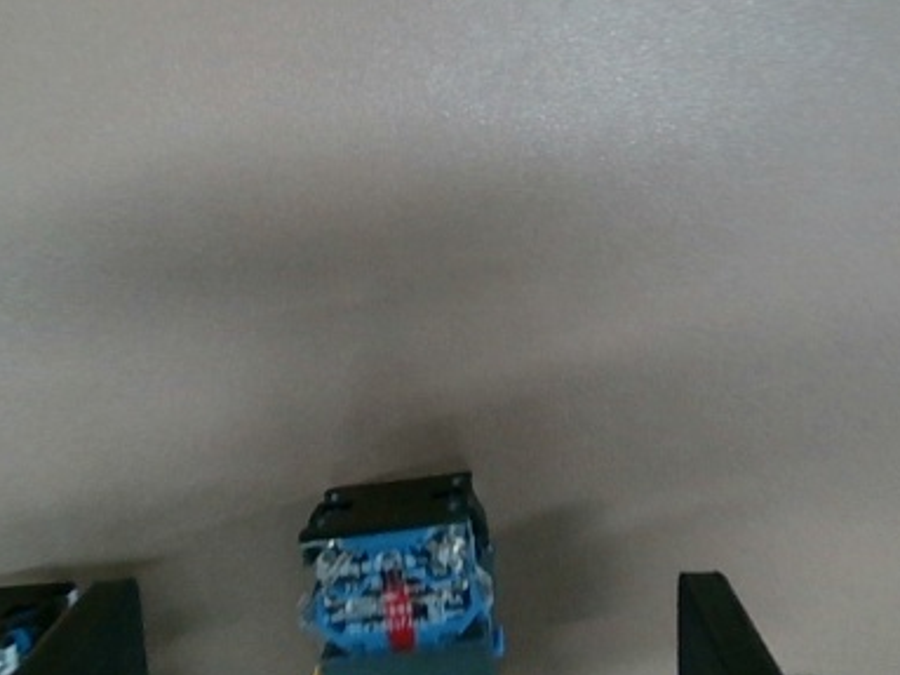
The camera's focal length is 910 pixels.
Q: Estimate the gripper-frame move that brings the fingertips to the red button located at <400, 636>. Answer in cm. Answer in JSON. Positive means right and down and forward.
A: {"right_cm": -0.3, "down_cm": 1.4, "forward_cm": 1.0}
